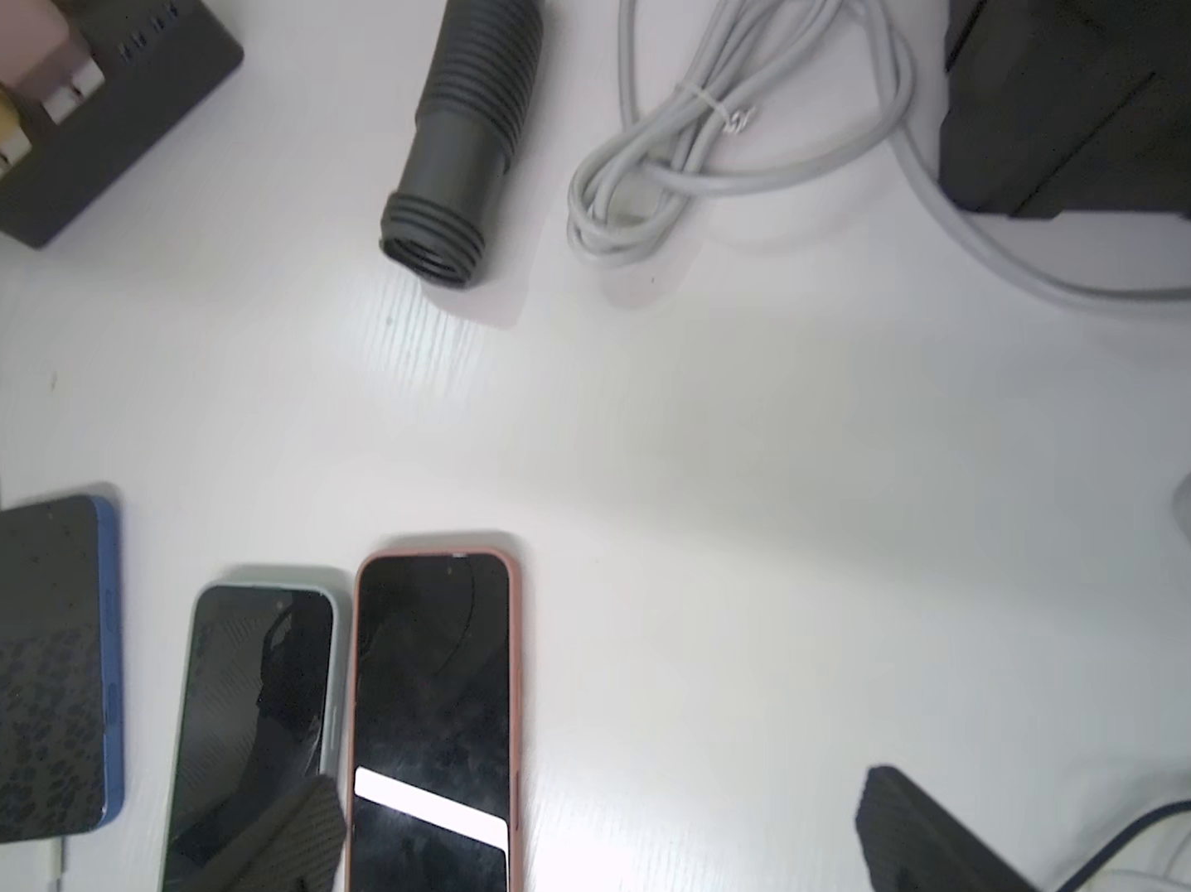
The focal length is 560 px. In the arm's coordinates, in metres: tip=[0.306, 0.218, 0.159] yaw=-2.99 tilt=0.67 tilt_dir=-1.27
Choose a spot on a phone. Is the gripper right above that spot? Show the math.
Phone: pixel (434, 674)
Spot straight below the gripper: (637, 688)
Offset right in the picture ~ -0.086 m
Offset up in the picture ~ 0.004 m
Picture right, in the arm's axes = (cos(yaw), sin(yaw)) = (cos(-2.99), sin(-2.99)) = (-0.989, -0.151)
Picture up, in the arm's axes = (-sin(yaw), cos(yaw)) = (0.151, -0.989)
Move = offset right * picture right + offset up * picture up = -0.086 * (-0.989, -0.151) + 0.004 * (0.151, -0.989) = (0.086, 0.009) m
Goal = tip + move = (0.306, 0.218) + (0.086, 0.009) = (0.392, 0.227) m
Length of the move = sqrt(0.086**2 + 0.009**2) = 0.086 m
Lined up (within 0.02 m)? 0.086 >= 0.02, so no
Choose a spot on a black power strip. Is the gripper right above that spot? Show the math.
Black power strip: pixel (164, 50)
Spot straight below the gripper: (637, 688)
Offset right in the picture ~ -0.241 m
Offset up in the picture ~ 0.290 m
Picture right, in the arm's axes = (cos(yaw), sin(yaw)) = (cos(-2.99), sin(-2.99)) = (-0.989, -0.151)
Picture up, in the arm's axes = (-sin(yaw), cos(yaw)) = (0.151, -0.989)
Move = offset right * picture right + offset up * picture up = -0.241 * (-0.989, -0.151) + 0.290 * (0.151, -0.989) = (0.282, -0.250) m
Goal = tip + move = (0.306, 0.218) + (0.282, -0.250) = (0.588, -0.032) m
Length of the move = sqrt(0.282**2 + (-0.250)**2) = 0.377 m
Lined up (within 0.02 m)? 0.377 >= 0.02, so no
